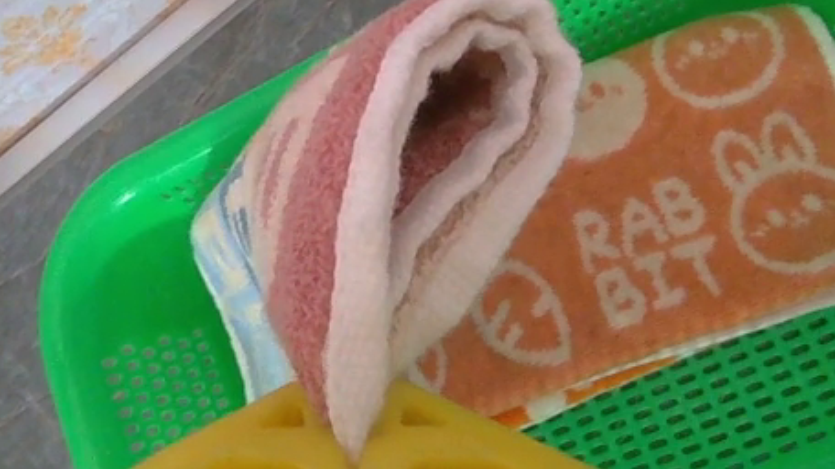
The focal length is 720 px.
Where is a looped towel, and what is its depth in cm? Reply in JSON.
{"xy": [370, 209], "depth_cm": 8.1}
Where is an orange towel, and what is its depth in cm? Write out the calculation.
Pixel: (727, 198)
Edges: (589, 66), (696, 346)
Span in the image = sqrt((696 - 589)**2 + (346 - 66)**2) = 300 px
Real span ~ 12.1 cm
Depth = focal length * real span / span in the image = 720 * 12.1 / 300 = 29.0 cm
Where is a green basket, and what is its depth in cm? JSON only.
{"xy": [784, 446], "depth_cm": 29.5}
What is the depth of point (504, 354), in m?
0.30
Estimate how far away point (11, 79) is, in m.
0.41
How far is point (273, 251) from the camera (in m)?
0.09
